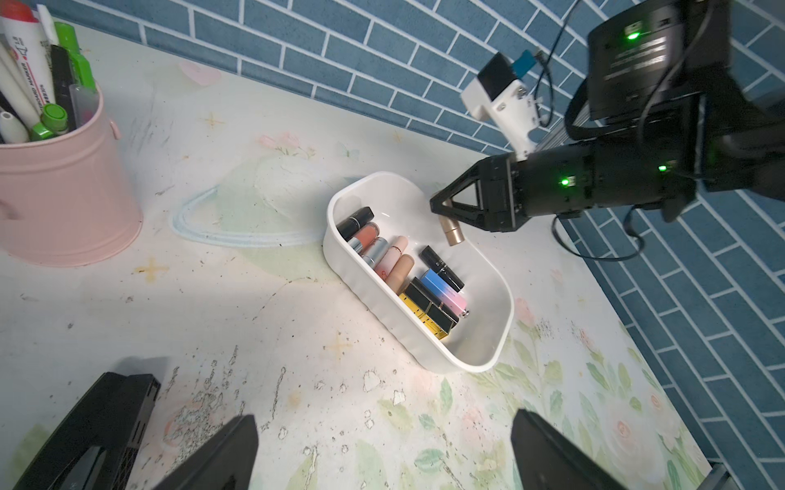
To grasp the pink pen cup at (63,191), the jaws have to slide left.
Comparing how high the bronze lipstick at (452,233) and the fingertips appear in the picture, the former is higher.
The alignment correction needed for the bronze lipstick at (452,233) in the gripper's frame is 8.1 centimeters to the right and 3.0 centimeters down.
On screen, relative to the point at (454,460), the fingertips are higher.
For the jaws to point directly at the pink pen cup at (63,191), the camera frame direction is up.
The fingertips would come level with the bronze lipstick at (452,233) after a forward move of 23.9 centimeters.
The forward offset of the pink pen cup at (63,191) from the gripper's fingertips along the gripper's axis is 11.9 centimeters.
